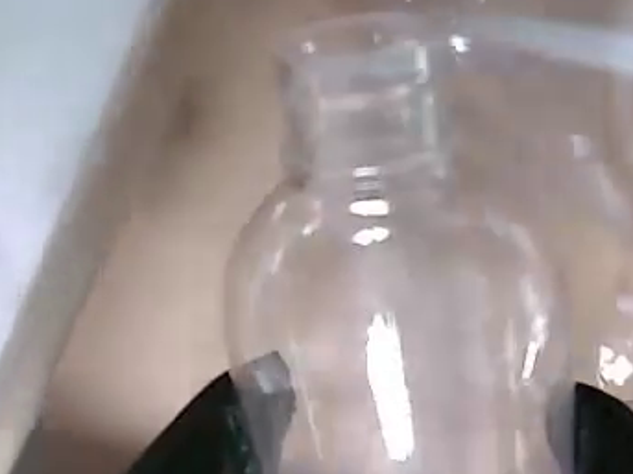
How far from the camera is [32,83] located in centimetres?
14.1

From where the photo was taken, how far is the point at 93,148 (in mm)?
146

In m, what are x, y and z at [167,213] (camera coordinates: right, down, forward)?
(-0.026, -0.004, 0.154)

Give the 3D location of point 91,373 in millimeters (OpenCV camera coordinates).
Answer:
(-42, 26, 163)

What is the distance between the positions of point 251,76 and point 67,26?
2.9 centimetres

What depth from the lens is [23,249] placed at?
0.151 meters

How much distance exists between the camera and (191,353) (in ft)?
0.540

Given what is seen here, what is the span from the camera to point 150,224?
155 millimetres

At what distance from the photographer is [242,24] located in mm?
146

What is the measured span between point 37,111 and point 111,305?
0.036m

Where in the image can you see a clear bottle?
[388,259]

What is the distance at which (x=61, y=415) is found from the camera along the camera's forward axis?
166mm

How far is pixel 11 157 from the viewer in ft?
0.476
